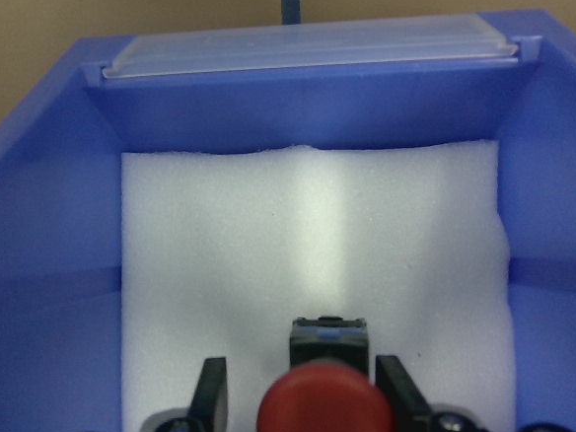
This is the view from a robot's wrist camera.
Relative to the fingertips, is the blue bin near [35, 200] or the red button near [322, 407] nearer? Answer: The red button
